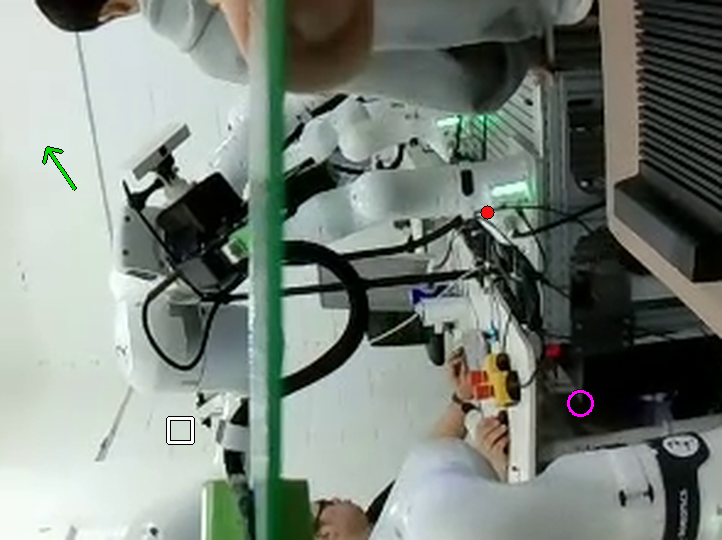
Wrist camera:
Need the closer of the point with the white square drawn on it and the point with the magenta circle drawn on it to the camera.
point with the magenta circle drawn on it
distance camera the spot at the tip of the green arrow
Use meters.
4.86
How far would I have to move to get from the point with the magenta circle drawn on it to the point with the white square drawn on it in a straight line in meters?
3.09
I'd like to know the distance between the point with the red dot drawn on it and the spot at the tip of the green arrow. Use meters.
3.67
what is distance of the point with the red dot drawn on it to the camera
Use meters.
1.90
